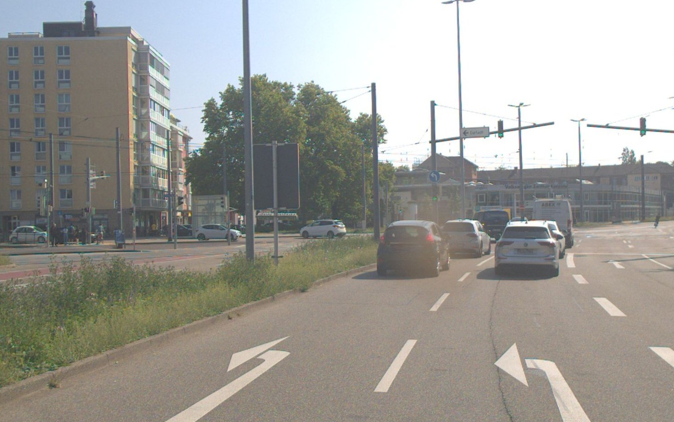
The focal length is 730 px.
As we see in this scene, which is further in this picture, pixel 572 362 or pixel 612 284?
pixel 612 284

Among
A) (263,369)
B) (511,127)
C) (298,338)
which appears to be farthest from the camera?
(511,127)

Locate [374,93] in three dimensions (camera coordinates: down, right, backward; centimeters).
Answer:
(-497, 167, -3246)

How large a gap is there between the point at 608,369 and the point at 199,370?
166 inches

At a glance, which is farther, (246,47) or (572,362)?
(246,47)

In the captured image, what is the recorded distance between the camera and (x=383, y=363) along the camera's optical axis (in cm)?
775

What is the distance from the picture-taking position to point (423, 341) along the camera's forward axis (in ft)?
30.5

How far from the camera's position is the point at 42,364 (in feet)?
23.7

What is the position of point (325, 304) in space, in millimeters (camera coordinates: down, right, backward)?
(1607, -206, -13267)

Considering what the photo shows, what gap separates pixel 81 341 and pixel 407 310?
597cm

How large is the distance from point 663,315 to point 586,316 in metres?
1.30

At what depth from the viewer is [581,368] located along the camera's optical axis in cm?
764

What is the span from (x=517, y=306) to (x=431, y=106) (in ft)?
85.0

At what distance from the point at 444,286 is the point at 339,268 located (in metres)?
3.56

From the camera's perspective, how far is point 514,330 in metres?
10.2

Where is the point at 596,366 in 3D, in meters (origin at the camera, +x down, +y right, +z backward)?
(1.57, 2.75, -7.73)

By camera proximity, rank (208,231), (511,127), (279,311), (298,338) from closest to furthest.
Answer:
(298,338) < (279,311) < (511,127) < (208,231)

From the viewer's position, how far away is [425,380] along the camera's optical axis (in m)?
7.05

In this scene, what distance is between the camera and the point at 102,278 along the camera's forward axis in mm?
10608

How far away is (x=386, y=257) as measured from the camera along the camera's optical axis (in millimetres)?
19199

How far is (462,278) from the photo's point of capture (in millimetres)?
18304

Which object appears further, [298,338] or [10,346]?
[298,338]

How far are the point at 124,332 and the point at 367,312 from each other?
15.4 ft
